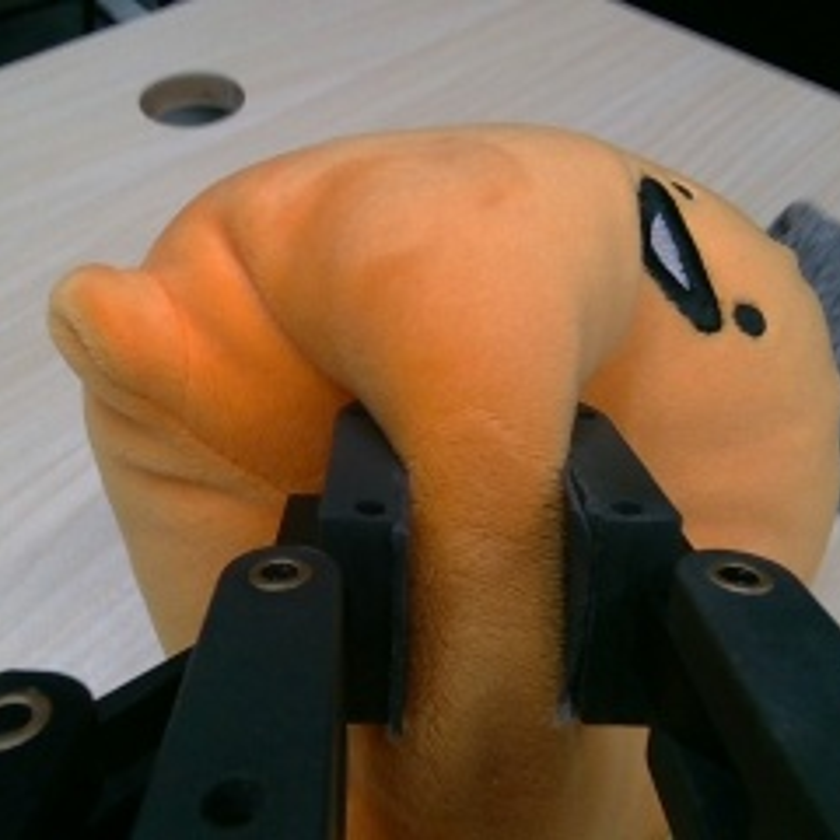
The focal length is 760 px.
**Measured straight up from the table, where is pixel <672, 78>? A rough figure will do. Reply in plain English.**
Relative to the table, the height of pixel <672, 78> is 0.00m.

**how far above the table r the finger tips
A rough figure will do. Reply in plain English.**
To bring its tips level with the table, the hand must descend 0.10m.

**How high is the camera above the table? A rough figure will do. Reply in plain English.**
The camera is 0.20m above the table.

